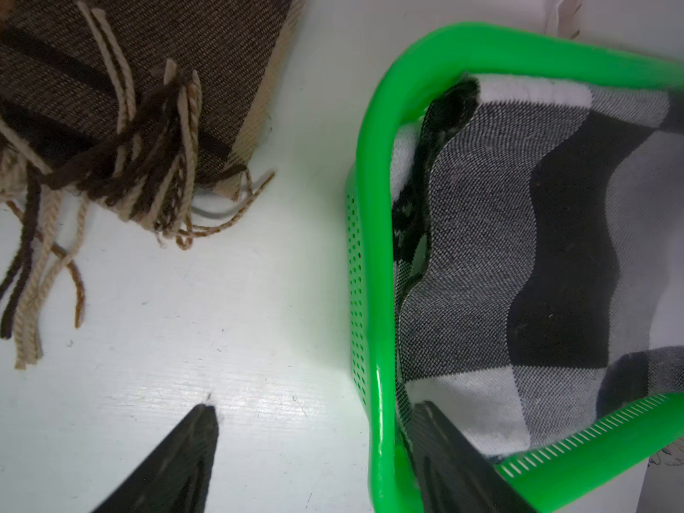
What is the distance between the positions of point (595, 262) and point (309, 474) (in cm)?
26.1

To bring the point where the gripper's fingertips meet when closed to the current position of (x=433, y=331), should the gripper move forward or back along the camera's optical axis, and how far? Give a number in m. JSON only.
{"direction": "forward", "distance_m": 0.083}

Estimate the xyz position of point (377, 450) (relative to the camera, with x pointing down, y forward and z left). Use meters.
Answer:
(0.087, 0.142, -0.016)

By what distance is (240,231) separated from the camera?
0.194 meters

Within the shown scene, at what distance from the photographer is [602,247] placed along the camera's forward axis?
0.215 m

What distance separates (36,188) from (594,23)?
16.42 inches

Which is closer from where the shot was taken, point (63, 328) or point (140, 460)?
point (63, 328)

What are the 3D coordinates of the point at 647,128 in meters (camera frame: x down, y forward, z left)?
(-0.076, 0.198, -0.192)

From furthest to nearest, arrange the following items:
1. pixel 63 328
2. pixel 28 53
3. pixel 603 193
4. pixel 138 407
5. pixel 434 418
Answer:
pixel 603 193
pixel 138 407
pixel 63 328
pixel 28 53
pixel 434 418

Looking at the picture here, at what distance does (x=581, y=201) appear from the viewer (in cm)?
20.0

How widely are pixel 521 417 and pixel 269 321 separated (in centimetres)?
18.1

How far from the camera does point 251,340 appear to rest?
205 mm

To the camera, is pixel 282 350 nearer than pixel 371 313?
No

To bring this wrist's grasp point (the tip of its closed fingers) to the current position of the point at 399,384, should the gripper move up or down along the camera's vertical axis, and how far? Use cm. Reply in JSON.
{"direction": "down", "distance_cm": 2.2}

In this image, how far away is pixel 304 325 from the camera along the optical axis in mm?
221

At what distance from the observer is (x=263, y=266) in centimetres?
20.3

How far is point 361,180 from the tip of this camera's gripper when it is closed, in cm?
9.1

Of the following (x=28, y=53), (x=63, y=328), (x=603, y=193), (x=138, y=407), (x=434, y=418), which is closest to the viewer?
(x=434, y=418)

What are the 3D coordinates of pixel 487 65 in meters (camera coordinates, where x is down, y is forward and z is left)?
(-0.092, 0.153, -0.074)

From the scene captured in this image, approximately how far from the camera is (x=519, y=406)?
20.2 cm

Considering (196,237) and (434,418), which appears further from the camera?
(196,237)

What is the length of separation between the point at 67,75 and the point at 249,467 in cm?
25.7

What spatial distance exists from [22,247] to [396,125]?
206 mm

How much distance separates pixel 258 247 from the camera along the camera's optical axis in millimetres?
200

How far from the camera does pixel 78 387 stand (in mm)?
164

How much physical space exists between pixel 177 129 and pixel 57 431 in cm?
18.6

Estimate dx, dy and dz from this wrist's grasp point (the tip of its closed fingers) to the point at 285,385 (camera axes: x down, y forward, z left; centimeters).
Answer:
(4.4, 12.4, 3.6)
